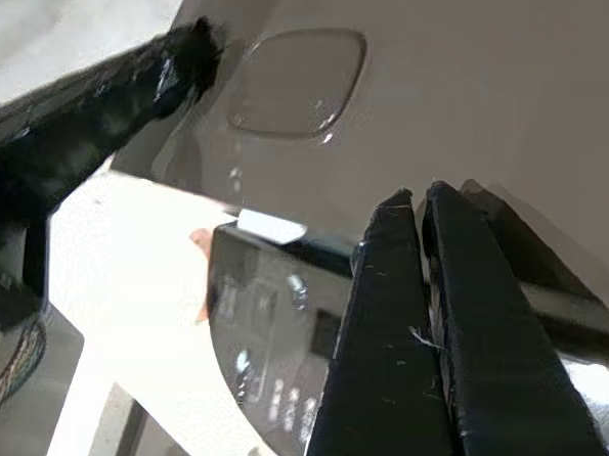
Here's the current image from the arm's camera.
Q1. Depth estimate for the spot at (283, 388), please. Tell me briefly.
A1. Its depth is about 24.7 cm.

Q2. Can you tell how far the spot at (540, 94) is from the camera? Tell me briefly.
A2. 13.0 cm or so.

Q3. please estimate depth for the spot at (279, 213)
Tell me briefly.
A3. Close to 18.2 cm.

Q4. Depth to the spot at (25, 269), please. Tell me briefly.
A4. The depth is 21.1 cm.

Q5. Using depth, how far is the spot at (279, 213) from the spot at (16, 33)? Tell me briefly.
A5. That's roughly 61.9 cm.

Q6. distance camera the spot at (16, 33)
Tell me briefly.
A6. The camera is 69.8 cm from the spot at (16, 33).

